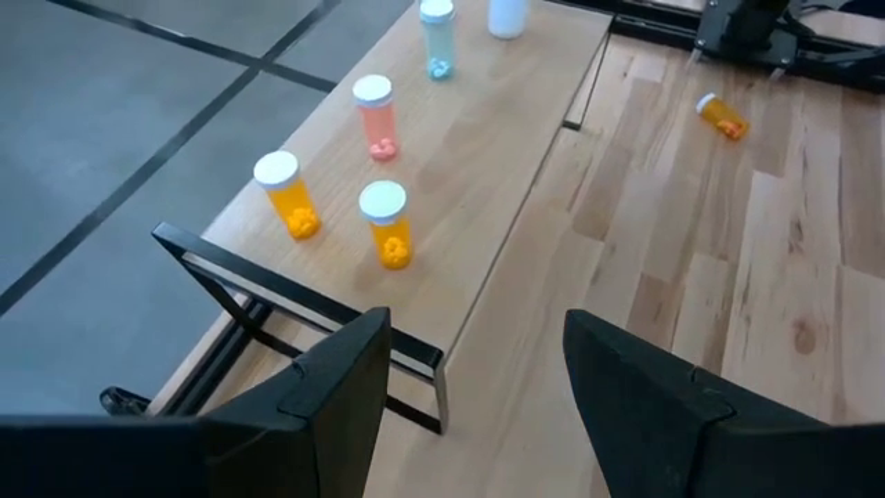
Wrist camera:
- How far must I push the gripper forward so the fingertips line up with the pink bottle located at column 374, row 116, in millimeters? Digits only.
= 231
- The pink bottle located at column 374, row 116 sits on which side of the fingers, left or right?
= left
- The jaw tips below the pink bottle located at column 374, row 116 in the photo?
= yes
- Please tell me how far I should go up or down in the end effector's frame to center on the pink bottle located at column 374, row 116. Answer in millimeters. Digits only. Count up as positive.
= 38
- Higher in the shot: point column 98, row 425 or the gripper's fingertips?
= the gripper's fingertips
